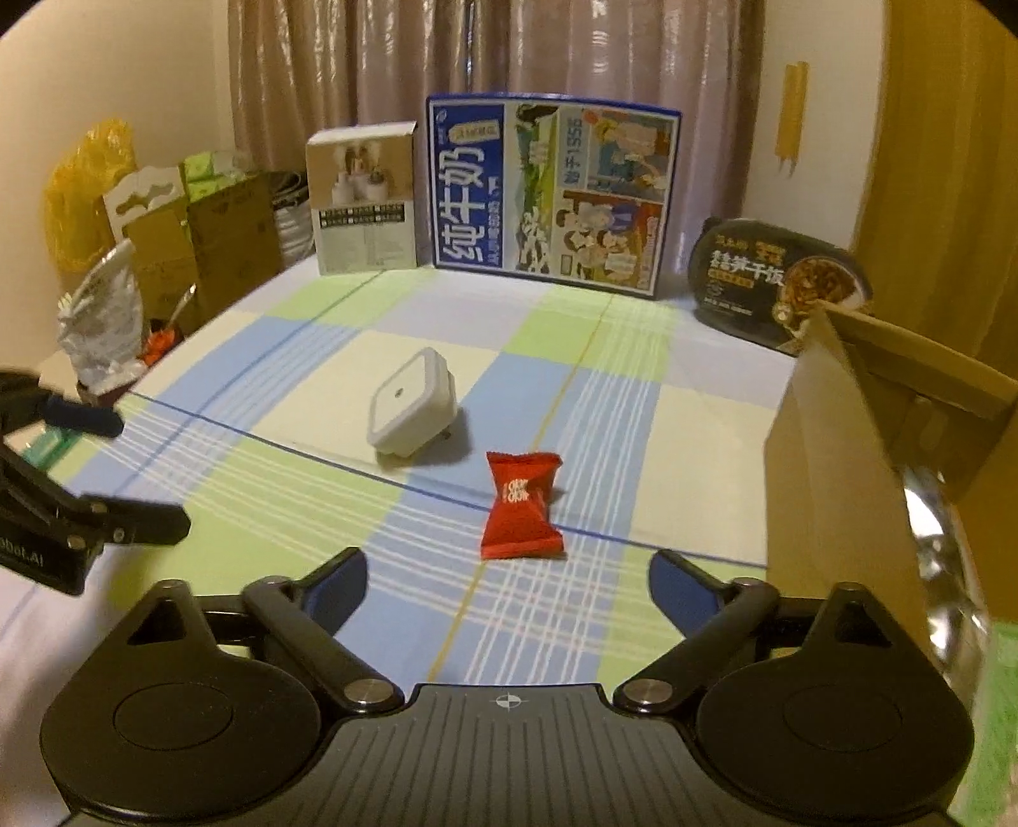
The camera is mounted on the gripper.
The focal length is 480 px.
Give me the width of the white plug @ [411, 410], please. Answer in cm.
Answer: Something like 7.1 cm.
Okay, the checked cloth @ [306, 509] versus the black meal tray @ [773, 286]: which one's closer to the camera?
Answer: the checked cloth
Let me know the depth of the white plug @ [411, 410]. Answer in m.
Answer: I'd estimate 0.291 m.
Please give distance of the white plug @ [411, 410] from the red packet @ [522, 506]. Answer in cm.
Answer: Roughly 9.2 cm in a straight line.
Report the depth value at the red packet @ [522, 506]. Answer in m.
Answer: Looks like 0.263 m.
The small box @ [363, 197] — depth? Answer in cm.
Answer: 50.6 cm.
